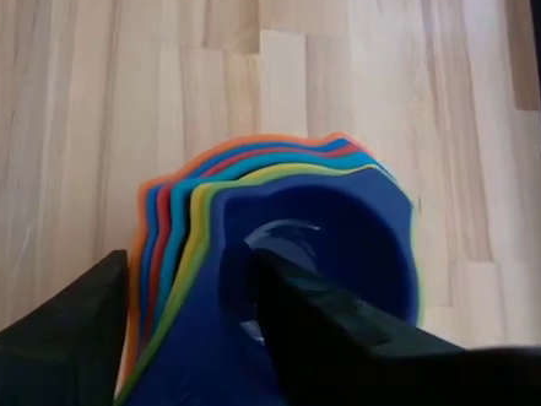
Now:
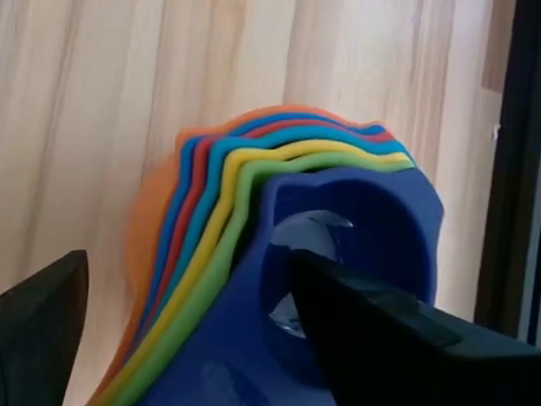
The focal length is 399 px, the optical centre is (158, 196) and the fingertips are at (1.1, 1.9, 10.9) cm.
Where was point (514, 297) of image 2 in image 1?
out of view
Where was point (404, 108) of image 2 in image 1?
[435, 143]
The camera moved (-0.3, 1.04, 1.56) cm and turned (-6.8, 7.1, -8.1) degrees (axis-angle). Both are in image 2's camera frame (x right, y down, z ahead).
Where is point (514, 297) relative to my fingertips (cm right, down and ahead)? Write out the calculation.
Match in image 1: out of view, so can't triangulate
Estimated depth ≈ 19.5 cm
Right of the camera ≈ 17.7 cm
Down from the camera ≈ 5.0 cm
From the fingertips = (right, down, depth) − fingertips = (17.7, 5.0, 19.5) − (1.1, 1.9, 10.9) = (16.6, 3.1, 8.6) cm
Between the fingers? no
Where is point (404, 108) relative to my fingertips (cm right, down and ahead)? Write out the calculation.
Match in image 1: (435, 143)
Lens distortion: small
With the camera's turn undone = (435, 143) rotated by (6.8, -7.1, 8.1) degrees = (379, 134)
Shift in y = 134 − 108 = 26 px
Pixels from centre = 134 − 196 = -62 px
Depth = (focal length × move down − pixels from centre × move ahead) ÷ shift = (399 × 1.04 − (-62) × 1.56) ÷ 26 = (414.96 − (-96.72)) ÷ 26 = 511.68 ÷ 26 = 19.7 cm
Right of the camera ≈ 12.3 cm
Down from the camera ≈ -4.4 cm
From the fingertips = (right, down, depth) − fingertips = (12.3, -4.4, 19.7) − (1.1, 1.9, 10.9) = (11.2, -6.3, 8.8) cm
Between the fingers? no
